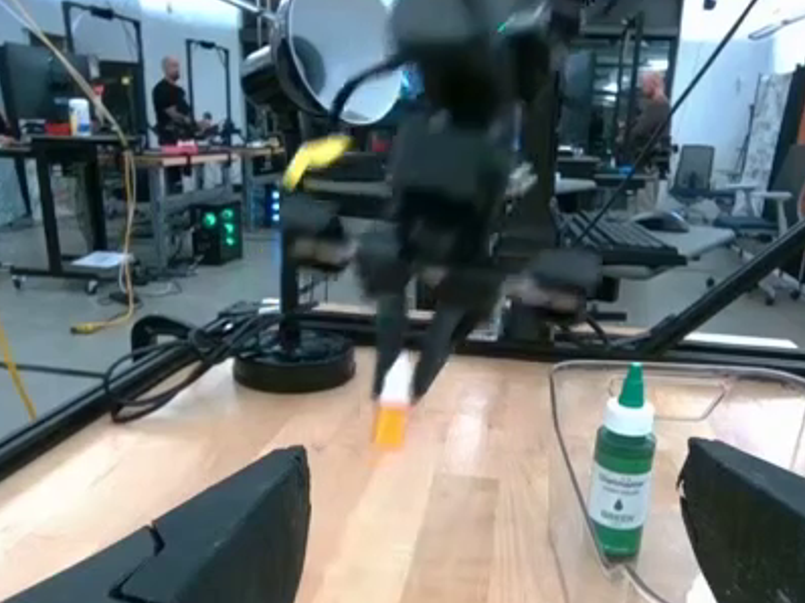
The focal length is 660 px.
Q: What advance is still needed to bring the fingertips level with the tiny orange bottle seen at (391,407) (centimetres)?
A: 22.2
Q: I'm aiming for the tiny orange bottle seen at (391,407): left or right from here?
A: left
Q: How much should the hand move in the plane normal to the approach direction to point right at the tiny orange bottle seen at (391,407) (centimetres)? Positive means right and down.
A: (-3.2, 9.6)
